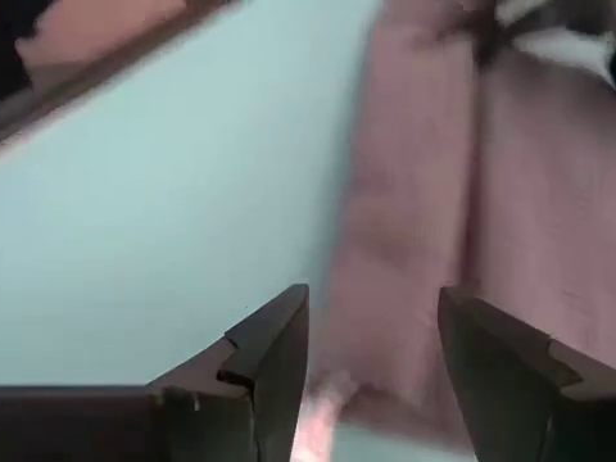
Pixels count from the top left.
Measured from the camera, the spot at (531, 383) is 6 centimeters away.
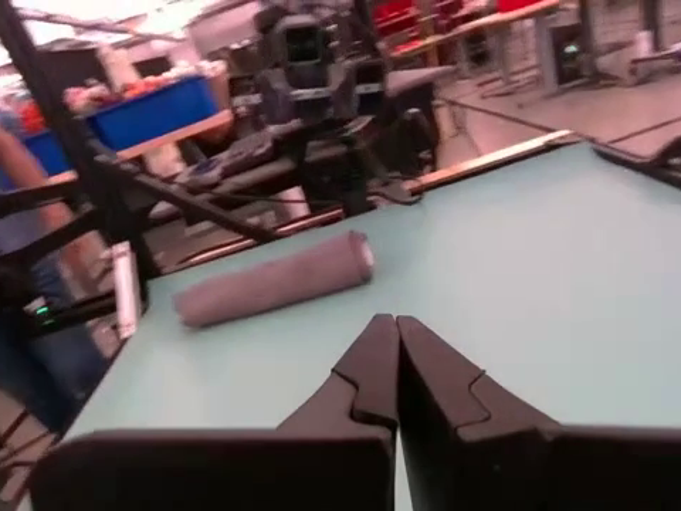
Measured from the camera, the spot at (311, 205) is 79 centimeters away.
